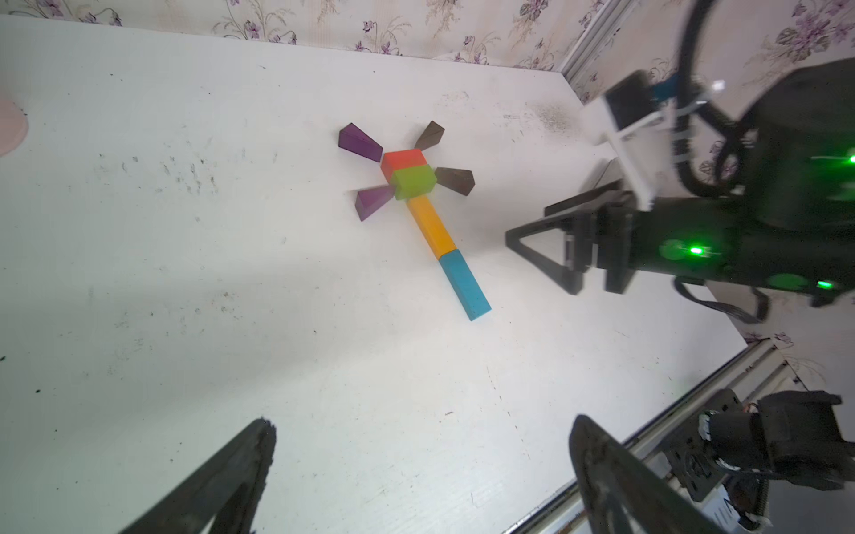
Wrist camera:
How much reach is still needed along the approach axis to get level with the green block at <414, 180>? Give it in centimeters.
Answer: about 36.7 centimetres
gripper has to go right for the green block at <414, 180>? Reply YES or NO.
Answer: NO
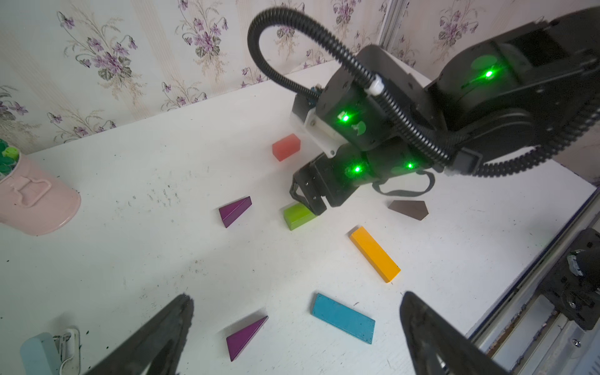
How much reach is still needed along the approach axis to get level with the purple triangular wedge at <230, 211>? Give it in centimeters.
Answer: about 25.0 centimetres
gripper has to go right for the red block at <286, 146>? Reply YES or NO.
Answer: NO
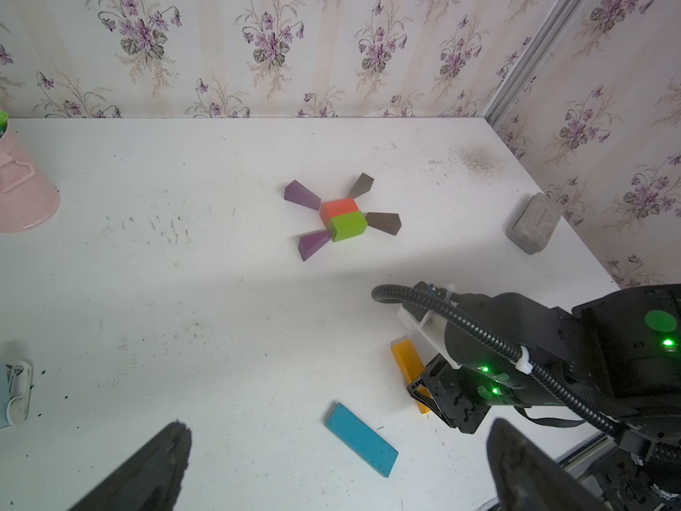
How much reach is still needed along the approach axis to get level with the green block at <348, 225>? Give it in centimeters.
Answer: about 41.4 centimetres
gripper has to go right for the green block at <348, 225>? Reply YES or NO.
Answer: YES
